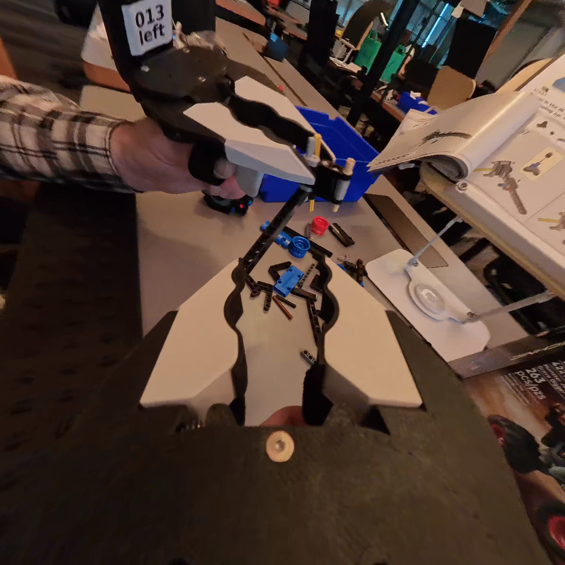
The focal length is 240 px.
Find the depth of the spot at column 124, row 46.
Options: 17.0 cm | 8.9 cm | 32.6 cm | 62.4 cm
17.0 cm
Report the point-to-point distance between the spot at column 359, row 95 and the spot at column 68, row 256.
Options: 76.3 cm | 34.8 cm | 112.9 cm | 51.5 cm
112.9 cm
Compute the depth of the spot at column 61, row 229 in camera coordinates.
Options: 25.6 cm | 46.1 cm | 14.2 cm
25.6 cm
I want to know how far the spot at column 141, row 136 is from the spot at column 61, row 229.
Options: 22.8 cm | 14.1 cm | 36.9 cm | 8.7 cm
14.1 cm
Depth of the spot at column 506, row 32 from the viewer?
Options: 463.0 cm | 213.8 cm
463.0 cm
